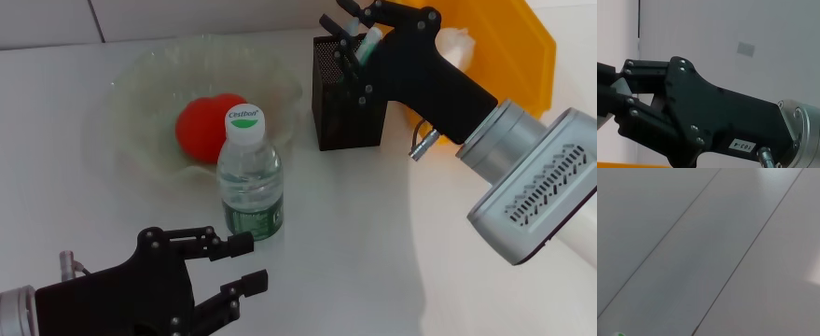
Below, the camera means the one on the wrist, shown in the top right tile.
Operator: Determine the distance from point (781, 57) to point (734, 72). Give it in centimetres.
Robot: 9.0 cm
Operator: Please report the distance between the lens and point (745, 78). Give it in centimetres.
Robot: 87.0 cm
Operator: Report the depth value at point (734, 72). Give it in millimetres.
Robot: 876 mm
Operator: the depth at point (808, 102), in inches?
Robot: 33.1 in
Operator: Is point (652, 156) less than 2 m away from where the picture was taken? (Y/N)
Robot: Y
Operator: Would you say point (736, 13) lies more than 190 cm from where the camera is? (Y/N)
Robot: N
